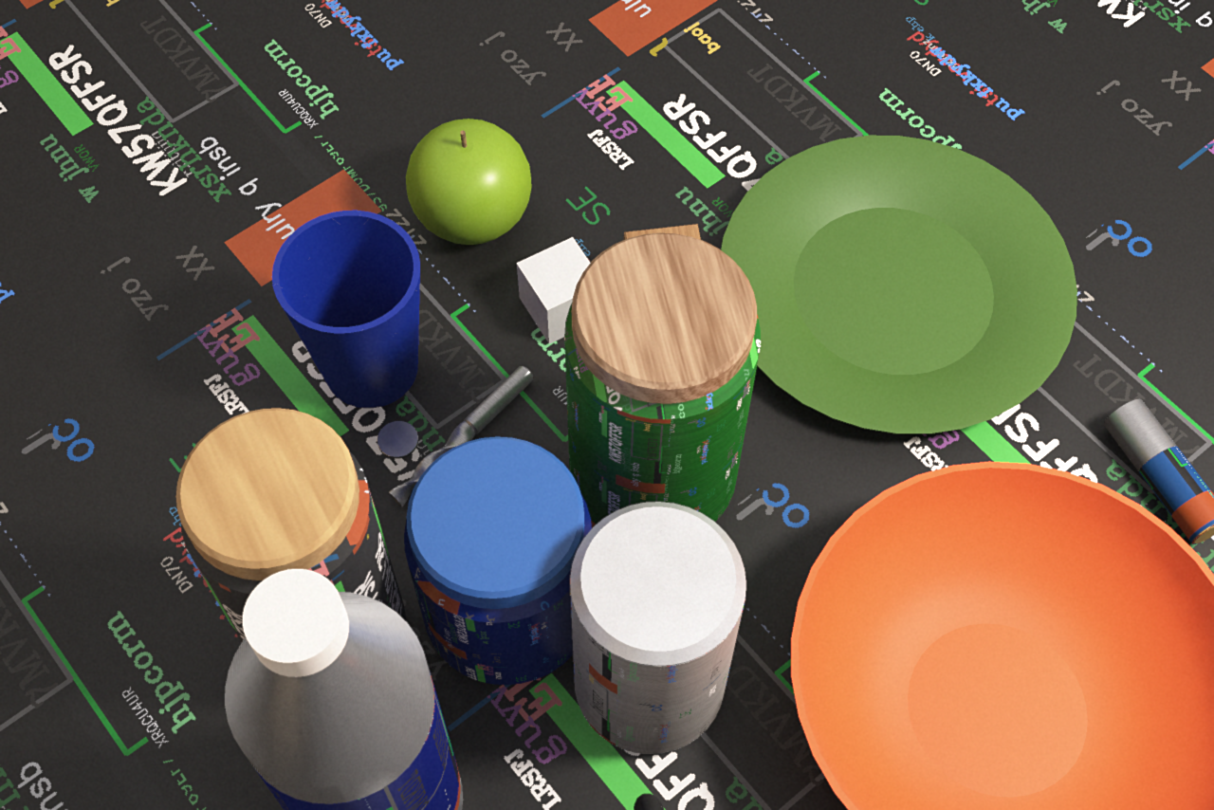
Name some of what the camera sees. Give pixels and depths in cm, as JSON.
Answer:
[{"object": "bowl", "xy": [1008, 649], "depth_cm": 68.4}, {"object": "jar", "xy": [496, 558], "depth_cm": 59.8}]

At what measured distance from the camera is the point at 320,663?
0.46 m

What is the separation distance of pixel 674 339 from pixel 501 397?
167 millimetres

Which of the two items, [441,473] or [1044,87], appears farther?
[1044,87]

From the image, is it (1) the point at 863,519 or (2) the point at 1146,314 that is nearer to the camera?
(1) the point at 863,519

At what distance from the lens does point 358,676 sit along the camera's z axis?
487mm

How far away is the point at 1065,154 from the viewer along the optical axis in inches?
32.40

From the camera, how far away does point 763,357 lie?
0.74 meters

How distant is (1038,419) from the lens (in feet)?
2.44

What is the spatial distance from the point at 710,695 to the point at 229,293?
0.33 meters

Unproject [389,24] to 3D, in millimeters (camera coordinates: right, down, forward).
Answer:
(-123, -215, 865)

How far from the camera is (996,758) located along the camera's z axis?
66.0 centimetres

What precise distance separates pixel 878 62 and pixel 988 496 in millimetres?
288

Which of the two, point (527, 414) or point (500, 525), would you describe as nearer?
point (500, 525)

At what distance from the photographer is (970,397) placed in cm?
73.6

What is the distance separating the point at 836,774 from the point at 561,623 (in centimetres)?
12.7

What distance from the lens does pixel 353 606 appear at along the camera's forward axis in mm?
507

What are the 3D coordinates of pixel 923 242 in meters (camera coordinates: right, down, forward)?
(0.163, -0.084, 0.790)
